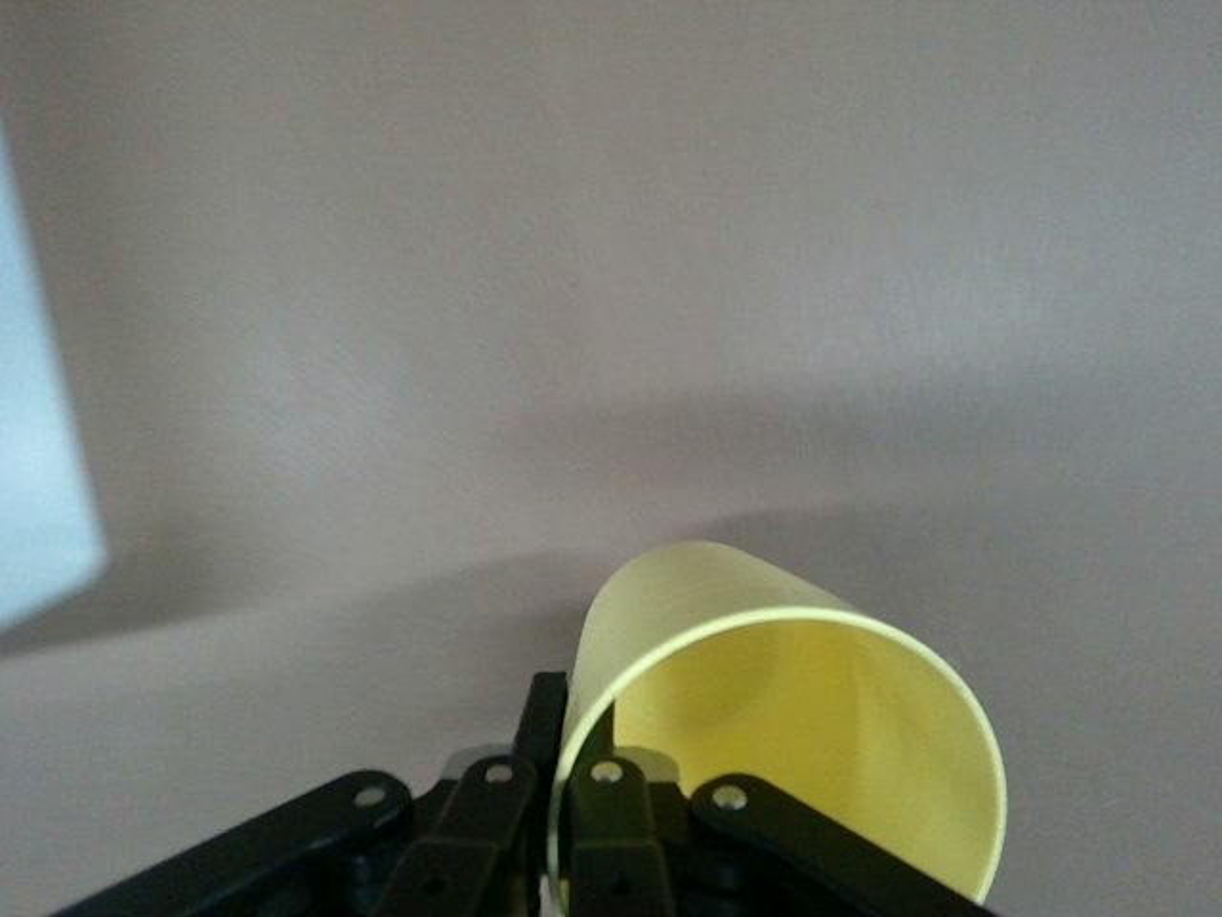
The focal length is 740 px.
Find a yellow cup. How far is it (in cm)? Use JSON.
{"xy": [732, 667], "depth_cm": 22.1}
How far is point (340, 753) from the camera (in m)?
0.25
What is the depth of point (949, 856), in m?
0.13
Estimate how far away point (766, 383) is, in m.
0.26
